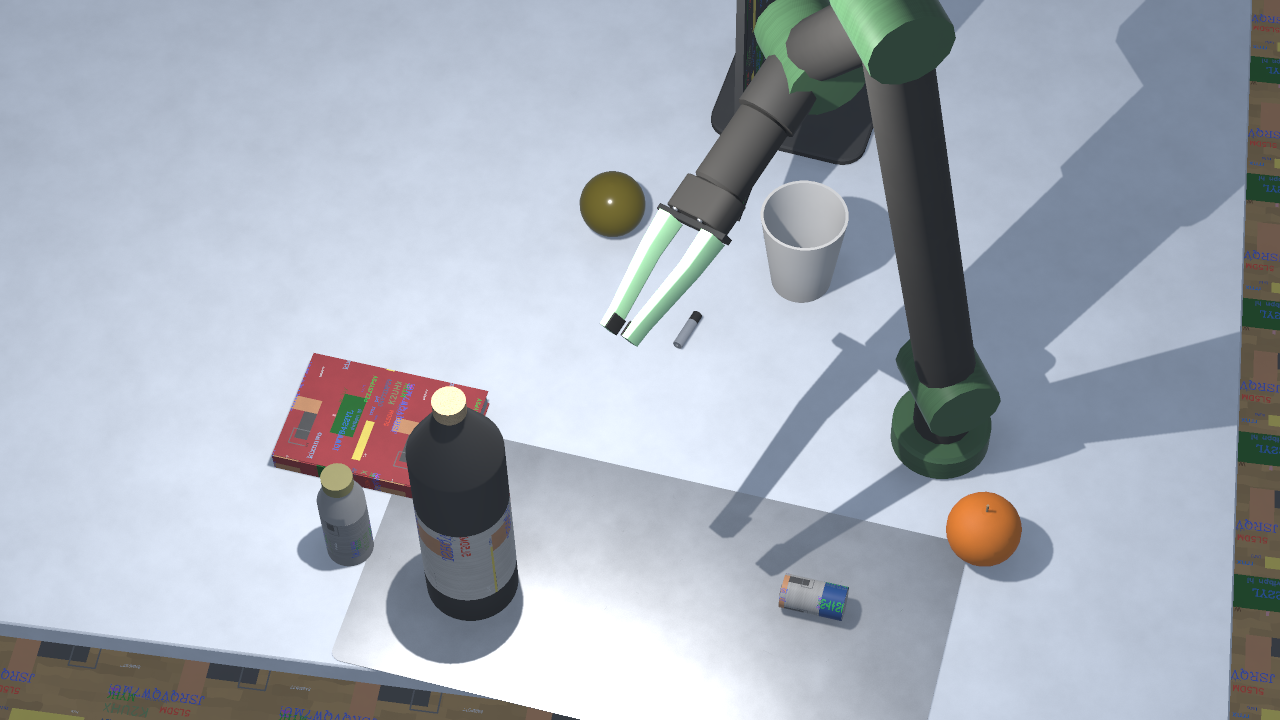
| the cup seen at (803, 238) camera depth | 277 cm |
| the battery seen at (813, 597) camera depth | 253 cm |
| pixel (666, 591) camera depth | 257 cm |
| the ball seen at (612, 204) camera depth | 276 cm |
